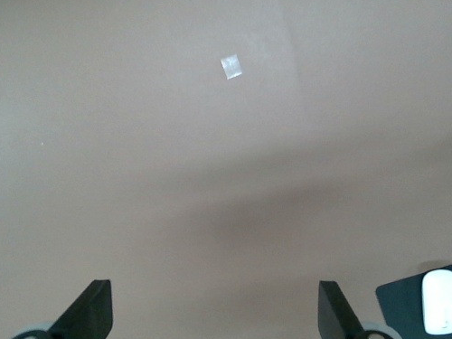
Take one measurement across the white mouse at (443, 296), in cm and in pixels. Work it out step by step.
Physical span ≈ 10.6 cm
Edge pixels: (443, 269), (443, 334)
Span in pixels = 334 - 269 = 65 px
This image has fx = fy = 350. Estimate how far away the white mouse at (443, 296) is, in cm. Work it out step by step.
Depth = focal length · physical span / span in pixels = 350 · 10.6 / 65 = 57.1 cm
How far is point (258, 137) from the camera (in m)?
0.536
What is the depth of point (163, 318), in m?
0.600
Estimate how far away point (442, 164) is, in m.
0.525
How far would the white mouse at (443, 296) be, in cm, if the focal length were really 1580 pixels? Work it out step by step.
Depth = focal length · physical span / span in pixels = 1580 · 10.6 / 65 = 257.7 cm
